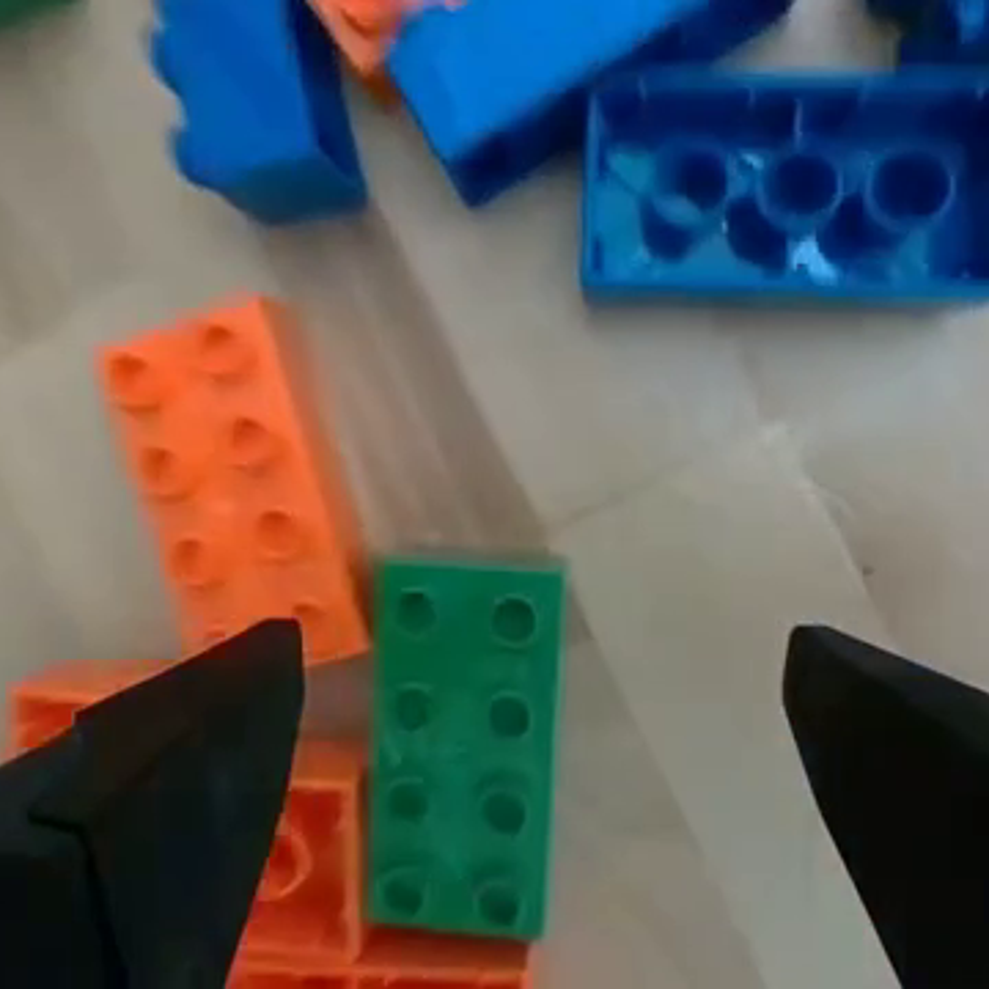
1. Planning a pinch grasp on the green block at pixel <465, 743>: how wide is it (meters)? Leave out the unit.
0.031
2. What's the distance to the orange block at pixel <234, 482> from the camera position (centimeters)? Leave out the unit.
15.1
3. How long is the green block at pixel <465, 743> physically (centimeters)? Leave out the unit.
6.4
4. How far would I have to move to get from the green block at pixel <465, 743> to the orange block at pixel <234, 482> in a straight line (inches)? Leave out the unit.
2.3
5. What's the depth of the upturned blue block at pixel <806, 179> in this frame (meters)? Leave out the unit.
0.134
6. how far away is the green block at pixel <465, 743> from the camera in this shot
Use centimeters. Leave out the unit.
15.0
